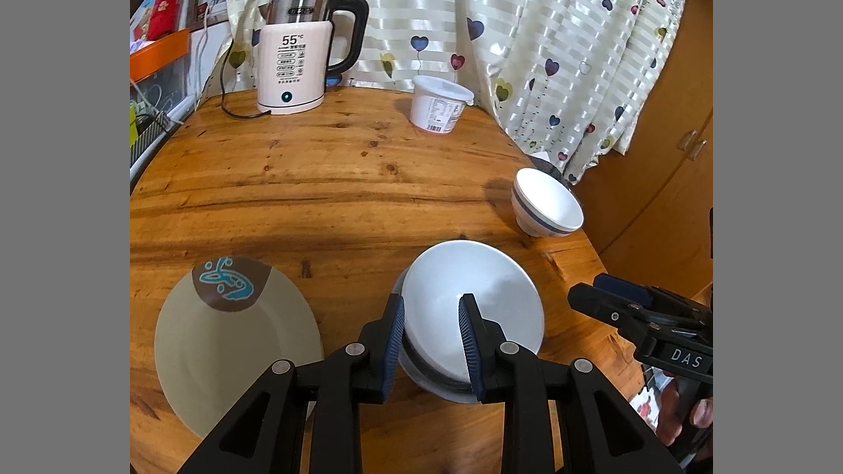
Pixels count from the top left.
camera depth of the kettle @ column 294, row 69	31.1 centimetres
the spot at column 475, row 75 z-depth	56.5 centimetres
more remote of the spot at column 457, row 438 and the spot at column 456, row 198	the spot at column 456, row 198
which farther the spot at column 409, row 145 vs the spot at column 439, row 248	the spot at column 409, row 145
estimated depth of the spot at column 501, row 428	15.8 centimetres
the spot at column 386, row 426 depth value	14.5 centimetres
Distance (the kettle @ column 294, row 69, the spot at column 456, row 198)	35.7 centimetres
